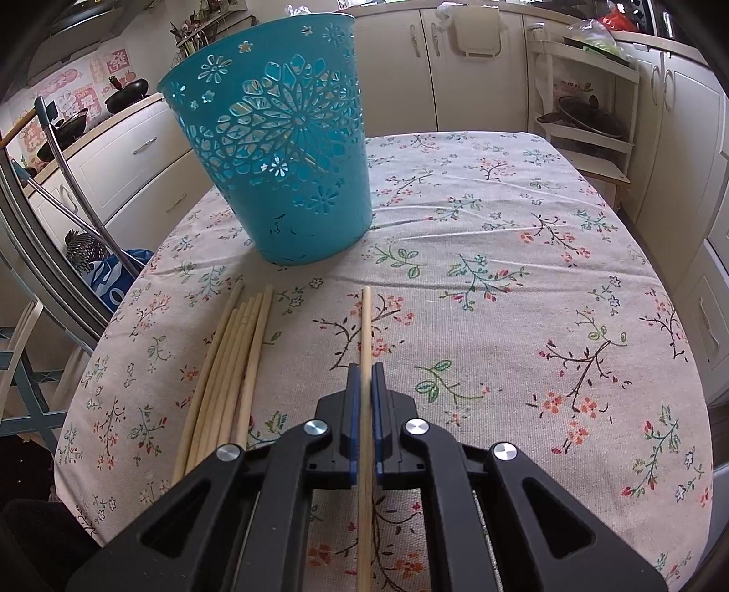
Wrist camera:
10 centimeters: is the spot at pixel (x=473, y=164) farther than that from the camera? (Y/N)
Y
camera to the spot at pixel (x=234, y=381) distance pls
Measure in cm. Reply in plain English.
The spot at pixel (x=234, y=381) lies at roughly 14.1 centimeters from the camera.
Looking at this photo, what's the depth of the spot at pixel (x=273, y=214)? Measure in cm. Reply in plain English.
The spot at pixel (x=273, y=214) sits 16.2 centimeters from the camera.
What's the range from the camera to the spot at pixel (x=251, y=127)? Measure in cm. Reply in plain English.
The distance from the camera to the spot at pixel (x=251, y=127) is 11.4 centimeters.
